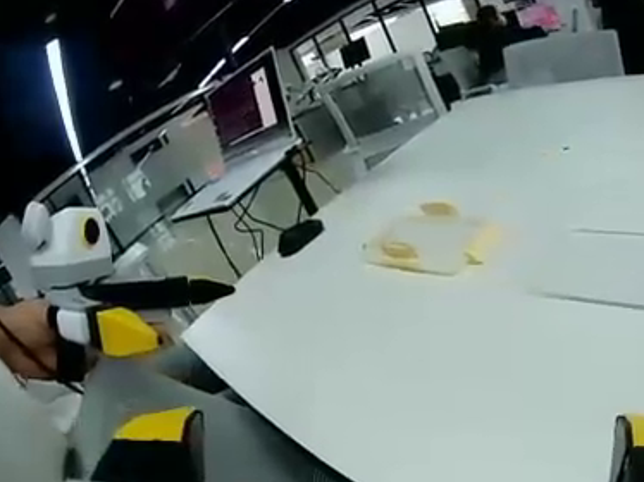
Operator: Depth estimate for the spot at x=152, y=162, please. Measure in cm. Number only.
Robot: 518.1
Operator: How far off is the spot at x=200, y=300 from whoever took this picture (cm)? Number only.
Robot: 32.3
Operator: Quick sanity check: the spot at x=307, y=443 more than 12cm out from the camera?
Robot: yes
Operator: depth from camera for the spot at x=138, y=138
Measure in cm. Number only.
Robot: 506.3
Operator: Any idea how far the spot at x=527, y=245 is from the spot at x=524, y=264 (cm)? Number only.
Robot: 3.4
